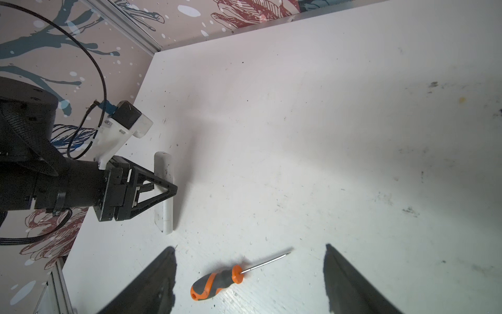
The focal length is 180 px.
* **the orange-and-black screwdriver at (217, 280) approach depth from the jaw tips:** 75 millimeters
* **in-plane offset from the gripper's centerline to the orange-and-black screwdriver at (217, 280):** 41 millimeters to the left, 153 millimeters down
